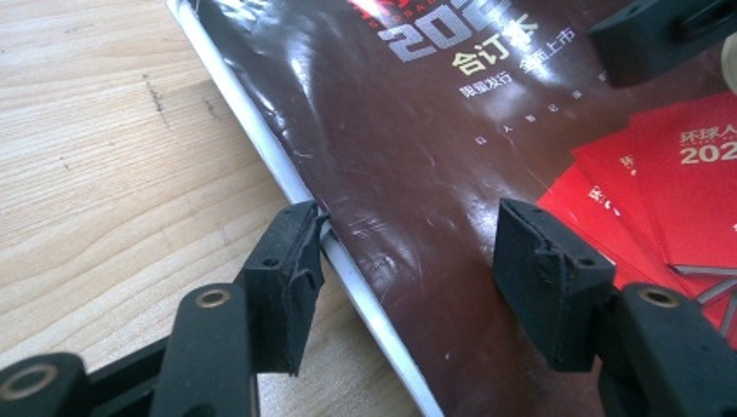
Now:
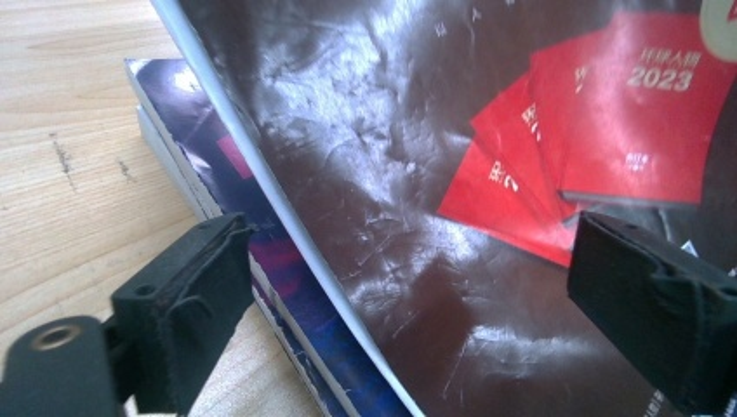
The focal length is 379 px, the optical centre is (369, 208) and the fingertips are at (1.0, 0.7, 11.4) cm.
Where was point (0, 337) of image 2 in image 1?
[118, 257]
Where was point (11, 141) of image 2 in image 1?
[111, 83]
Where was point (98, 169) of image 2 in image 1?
[187, 108]
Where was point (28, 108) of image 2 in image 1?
[123, 51]
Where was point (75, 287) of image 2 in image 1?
[176, 216]
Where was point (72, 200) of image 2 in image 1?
[166, 137]
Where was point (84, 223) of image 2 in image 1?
[178, 158]
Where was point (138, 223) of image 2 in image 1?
[226, 159]
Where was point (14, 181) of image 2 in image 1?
[117, 119]
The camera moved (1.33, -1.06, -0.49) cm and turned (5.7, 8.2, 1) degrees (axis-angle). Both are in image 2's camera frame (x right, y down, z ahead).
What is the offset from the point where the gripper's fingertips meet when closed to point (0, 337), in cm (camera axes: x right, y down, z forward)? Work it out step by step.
Match in image 1: (118, 257)
Lens distortion: small
Without the rotation = (118, 257) rotated by (-5.7, -8.2, -1) degrees = (26, 310)
Shift in y = 310 − 337 = -27 px
Pixels from centre = 310 − 208 = 102 px
Depth = (focal length × move down − pixels from centre × move ahead) ÷ shift = (379 × (-1.06) − 102 × (-0.49)) ÷ (-27) = (-401.74 − (-49.98)) ÷ (-27) = -351.76 ÷ (-27) = 13.0 cm
Right of the camera = (x − centre x) × depth ÷ focal length = (0 − 369) × 13.0 ÷ 379 = -12.7 cm
Down from the camera = (y − centre y) × depth ÷ focal length = (337 − 208) × 13.0 ÷ 379 = 4.4 cm
Offset = (right, down, depth) − fingertips = (-12.7, 4.4, 13.0) − (1.0, 0.7, 11.4) = (-13.7, 3.7, 1.6) cm
Between the fingers? no
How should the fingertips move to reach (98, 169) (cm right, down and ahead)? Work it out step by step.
Match in image 1: (187, 108)
Lens distortion: small
Without the rotation = (187, 108) rotated by (-5.7, -8.2, -1) degrees = (118, 145)
Shift in y = 145 − 169 = -24 px
Pixels from centre = 145 − 208 = -63 px
Depth = (focal length × move down − pixels from centre × move ahead) ÷ shift = (379 × (-1.06) − (-63) × (-0.49)) ÷ (-24) = (-401.74 − 30.87) ÷ (-24) = -432.61 ÷ (-24) = 18.0 cm
Right of the camera = (x − centre x) × depth ÷ focal length = (98 − 369) × 18.0 ÷ 379 = -12.9 cm
Down from the camera = (y − centre y) × depth ÷ focal length = (169 − 208) × 18.0 ÷ 379 = -1.9 cm
Offset = (right, down, depth) − fingertips = (-12.9, -1.9, 18.0) − (1.0, 0.7, 11.4) = (-13.9, -2.6, 6.6) cm
Between the fingers? no
